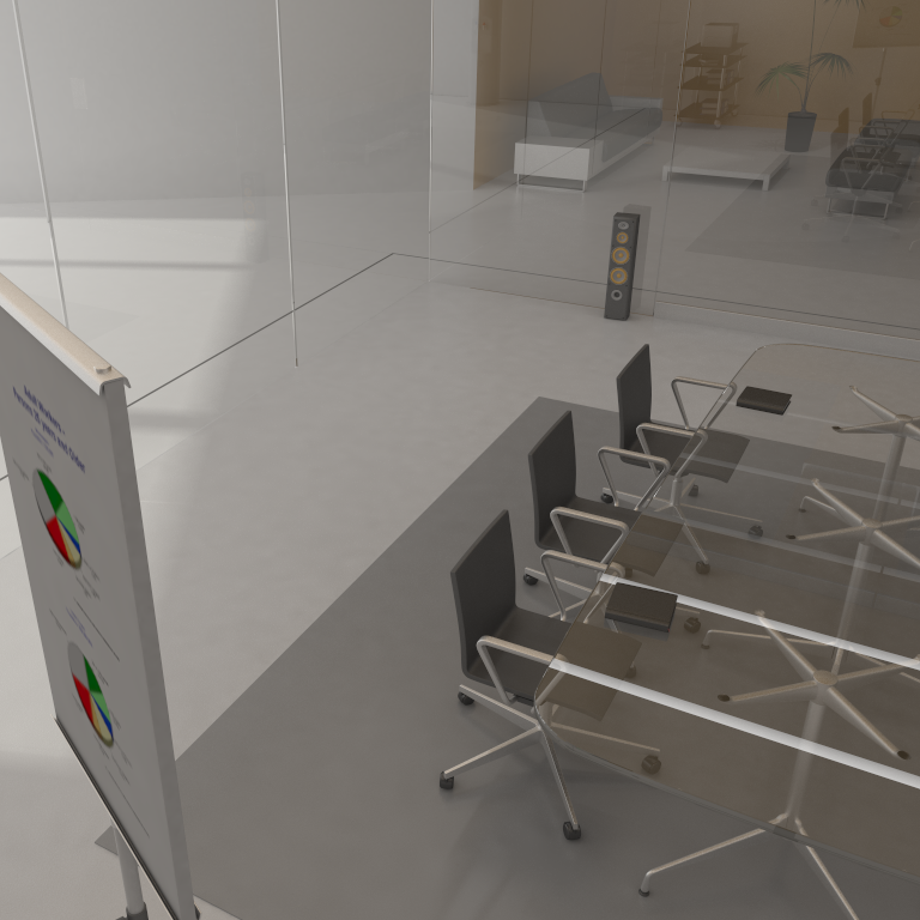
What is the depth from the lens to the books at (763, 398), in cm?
435.6
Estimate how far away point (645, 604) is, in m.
3.134
